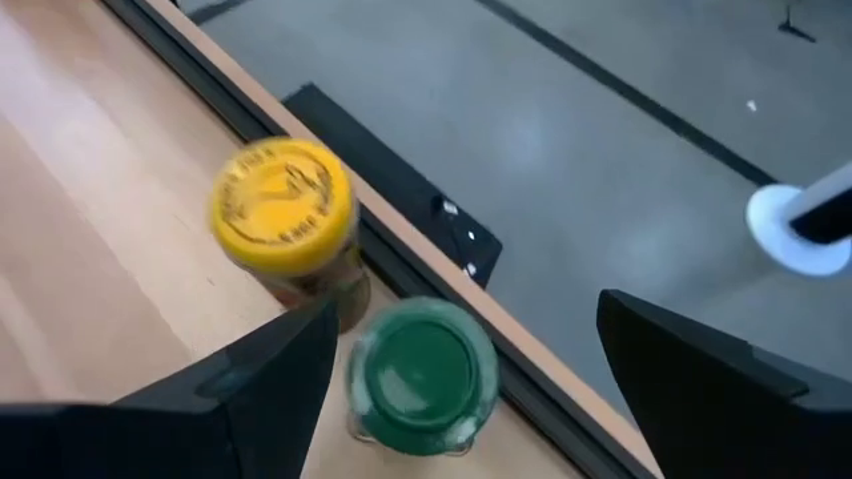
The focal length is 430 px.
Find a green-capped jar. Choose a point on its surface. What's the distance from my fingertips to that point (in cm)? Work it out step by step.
Where the fingertips would meet: at (465, 312), depth: about 10.9 cm
Green-capped jar: at (421, 373), depth: about 12.9 cm
Ahead = object depth - fingertip depth = 12.9 - 10.9 = 2.0 cm
Right of the fingertips: about -1.1 cm
Down from the fingertips: about 2.2 cm
Distance = sqrt(ahead^2 + right^2 + down^2) = sqrt(2.0^2 + (-1.1)^2 + 2.2^2) = 3.2 cm
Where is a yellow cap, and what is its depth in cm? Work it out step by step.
Location: (282, 205)
Opposite edges: (211, 206), (354, 206)
Apparent span = 354 - 211 = 143 px
True span: about 4.9 cm
Depth = focal length * true span / apparent span = 430 * 4.9 / 143 = 14.7 cm
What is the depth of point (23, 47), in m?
0.31
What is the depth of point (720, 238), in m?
1.28
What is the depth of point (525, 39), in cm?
156.8
